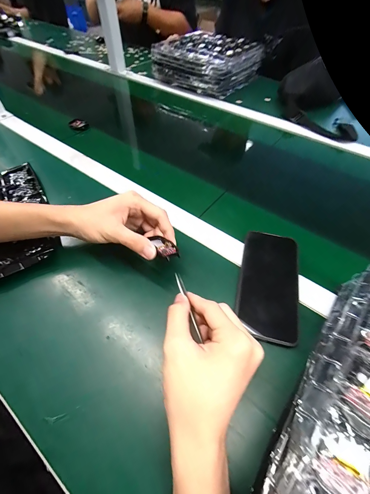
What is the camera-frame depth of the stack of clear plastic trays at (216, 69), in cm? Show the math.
Opposite edges: (151, 47), (270, 55)
Physical span across the line of sight ~ 39.4 cm
Span in pixels = sqrt((270 - 151)**2 + (55 - 47)**2) = 119 px
Focal length ~ 230 px
Depth = focal length * physical span / span in pixels = 230 * 39.4 / 119 = 76.2 cm
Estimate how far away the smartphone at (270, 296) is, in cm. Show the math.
Opposite edges: (267, 233), (267, 342)
Physical span across the line of sight ~ 14.9 cm
Span in pixels = 342 - 233 = 109 px
Depth = focal length * physical span / span in pixels = 230 * 14.9 / 109 = 31.4 cm
